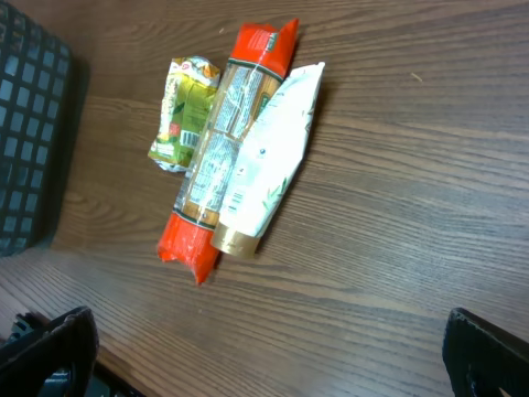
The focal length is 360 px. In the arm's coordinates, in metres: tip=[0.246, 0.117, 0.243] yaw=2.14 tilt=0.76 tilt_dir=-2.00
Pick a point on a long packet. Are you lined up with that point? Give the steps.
Long packet: at (261, 55)
Spot straight below the gripper: (399, 284)
Gap right in the image ≈ -0.123 m
Gap up in the image ≈ 0.238 m
Image right, in the arm's axes = (cos(yaw), sin(yaw)) = (cos(2.14), sin(2.14)) = (-0.539, 0.842)
Image up, in the arm's axes = (-sin(yaw), cos(yaw)) = (-0.842, -0.539)
Move = gap right × image right + gap up × image up = -0.123 × (-0.539, 0.842) + 0.238 × (-0.842, -0.539) = (-0.134, -0.232) m
Target = tip + move = (0.246, 0.117) + (-0.134, -0.232) = (0.112, -0.115) m
Length of the move = √((-0.134)² + (-0.232)²) = 0.268 m
Lined up (within 0.02 m)? 0.268 ≥ 0.02, so no
